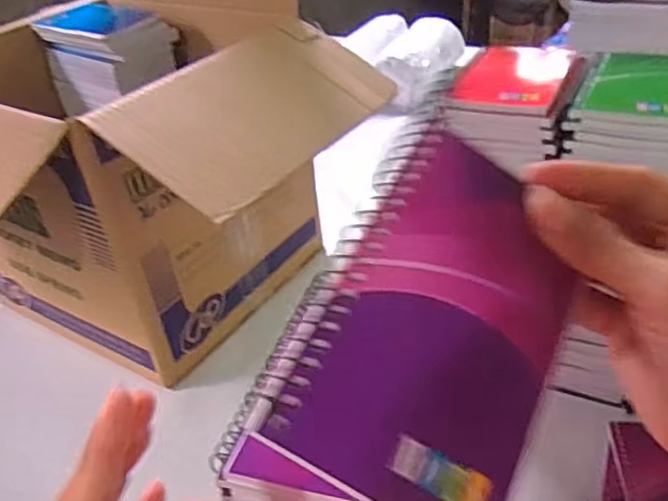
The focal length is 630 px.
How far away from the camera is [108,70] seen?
0.687 metres

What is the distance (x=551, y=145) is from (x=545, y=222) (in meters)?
0.264

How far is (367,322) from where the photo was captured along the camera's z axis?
0.196 m

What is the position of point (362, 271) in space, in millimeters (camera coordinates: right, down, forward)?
(9, 7, 200)

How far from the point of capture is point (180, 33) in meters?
0.740

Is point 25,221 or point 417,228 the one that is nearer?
point 417,228

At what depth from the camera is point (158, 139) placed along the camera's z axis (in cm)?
49.9

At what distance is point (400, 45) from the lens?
1.151 meters

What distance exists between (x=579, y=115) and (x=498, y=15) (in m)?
1.465

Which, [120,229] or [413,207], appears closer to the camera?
[413,207]

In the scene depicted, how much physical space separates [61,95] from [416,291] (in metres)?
0.684

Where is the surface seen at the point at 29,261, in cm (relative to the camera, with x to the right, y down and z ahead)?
(-31.0, 1.2, 65.6)

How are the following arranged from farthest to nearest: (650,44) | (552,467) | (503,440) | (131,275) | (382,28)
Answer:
(382,28), (650,44), (131,275), (552,467), (503,440)

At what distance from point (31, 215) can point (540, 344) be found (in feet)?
1.675

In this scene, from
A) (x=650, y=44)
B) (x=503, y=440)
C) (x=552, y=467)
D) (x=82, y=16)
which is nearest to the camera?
(x=503, y=440)

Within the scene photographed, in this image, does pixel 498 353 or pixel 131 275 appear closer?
pixel 498 353

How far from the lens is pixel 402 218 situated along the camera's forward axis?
213 mm

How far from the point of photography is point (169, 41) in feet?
2.408

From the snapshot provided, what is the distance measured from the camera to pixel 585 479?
488mm

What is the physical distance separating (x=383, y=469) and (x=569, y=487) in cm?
37.0

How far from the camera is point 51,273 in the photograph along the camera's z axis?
2.120 ft

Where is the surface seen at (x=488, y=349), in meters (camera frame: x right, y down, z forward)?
(0.052, 0.033, 0.210)

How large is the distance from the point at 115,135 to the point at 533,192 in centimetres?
35.1
